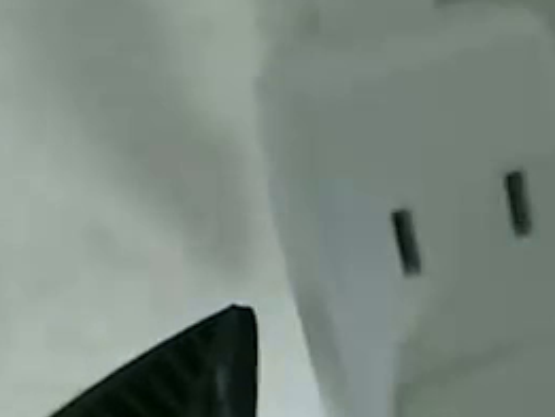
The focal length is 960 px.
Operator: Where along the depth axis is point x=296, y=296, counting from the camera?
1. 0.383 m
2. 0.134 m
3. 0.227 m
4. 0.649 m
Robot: 2
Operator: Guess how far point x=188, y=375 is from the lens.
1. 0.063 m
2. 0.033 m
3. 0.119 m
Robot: 3
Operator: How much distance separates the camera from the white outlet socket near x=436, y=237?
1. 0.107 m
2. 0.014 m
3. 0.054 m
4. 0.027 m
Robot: 1
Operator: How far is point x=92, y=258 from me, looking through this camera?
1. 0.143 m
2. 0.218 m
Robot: 1
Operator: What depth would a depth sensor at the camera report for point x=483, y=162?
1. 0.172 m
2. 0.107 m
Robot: 2
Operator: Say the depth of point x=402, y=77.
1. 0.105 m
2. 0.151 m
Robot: 1
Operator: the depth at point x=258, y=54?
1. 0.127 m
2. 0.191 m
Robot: 1
